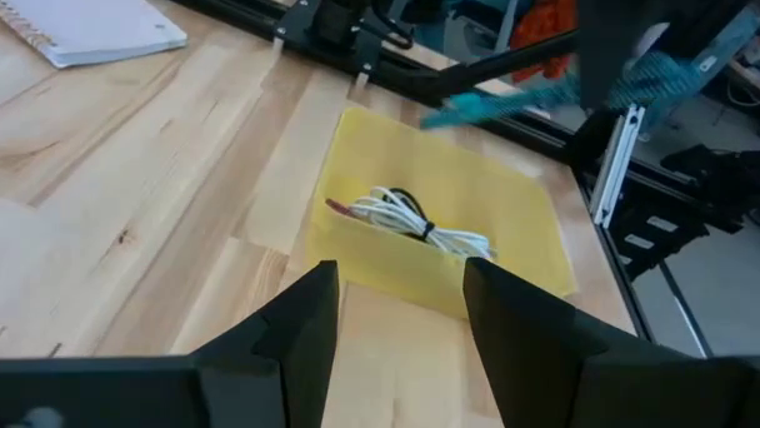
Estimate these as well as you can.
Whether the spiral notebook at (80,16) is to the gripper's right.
no
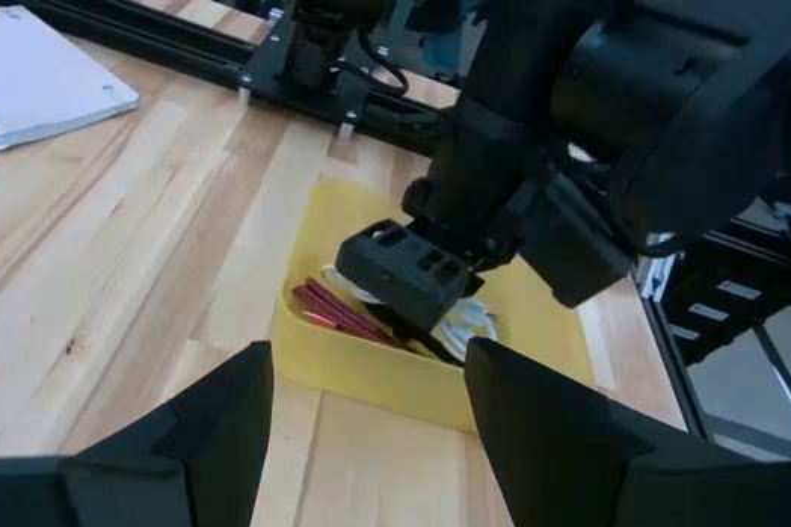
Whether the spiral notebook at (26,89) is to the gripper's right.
no
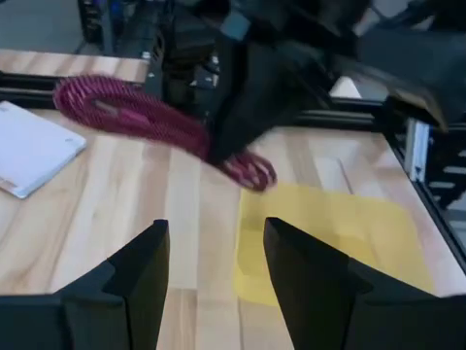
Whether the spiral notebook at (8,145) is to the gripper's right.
no
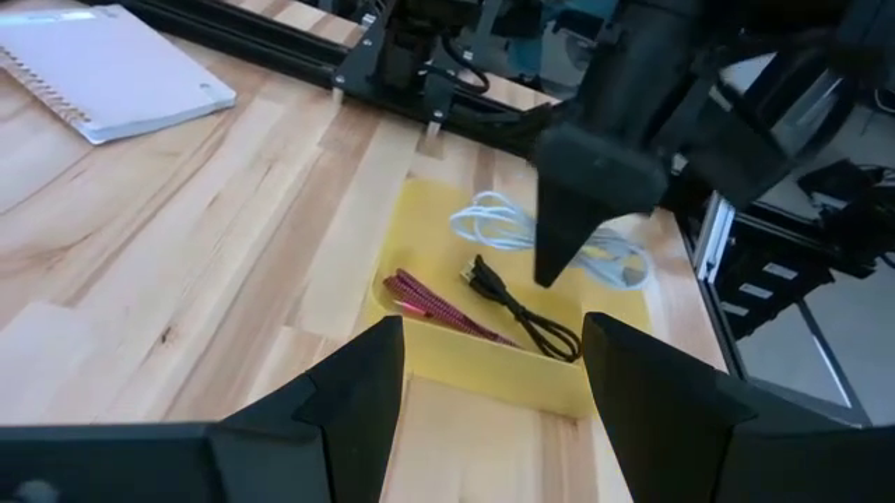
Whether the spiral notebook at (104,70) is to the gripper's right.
no
